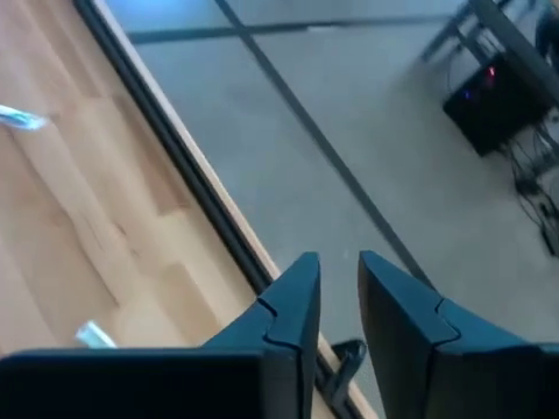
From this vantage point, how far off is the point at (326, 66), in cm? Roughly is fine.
220 cm
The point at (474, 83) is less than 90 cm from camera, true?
No
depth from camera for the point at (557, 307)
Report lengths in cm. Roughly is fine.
203 cm
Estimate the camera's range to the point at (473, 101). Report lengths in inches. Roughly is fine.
92 in
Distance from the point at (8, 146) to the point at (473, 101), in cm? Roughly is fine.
254 cm
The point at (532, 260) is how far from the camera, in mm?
2137 mm
